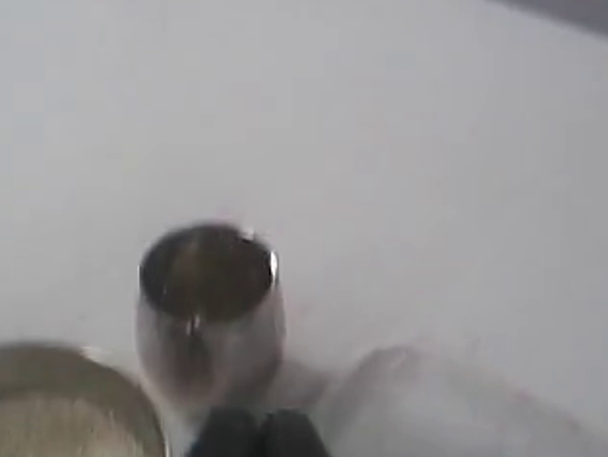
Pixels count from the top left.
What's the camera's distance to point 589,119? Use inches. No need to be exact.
27 in
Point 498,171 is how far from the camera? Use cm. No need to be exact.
65 cm
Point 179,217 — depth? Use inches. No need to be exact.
24 in
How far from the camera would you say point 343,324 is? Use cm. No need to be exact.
55 cm
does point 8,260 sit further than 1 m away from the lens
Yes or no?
No
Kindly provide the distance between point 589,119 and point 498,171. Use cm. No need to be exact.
9 cm
